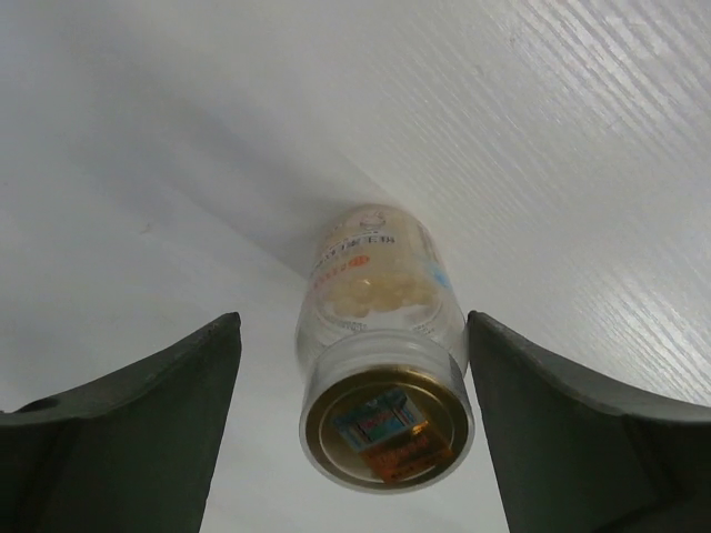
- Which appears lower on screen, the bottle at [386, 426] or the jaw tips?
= The bottle at [386, 426]
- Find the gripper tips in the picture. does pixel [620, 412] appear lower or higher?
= Lower
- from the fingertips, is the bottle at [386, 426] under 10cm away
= Yes
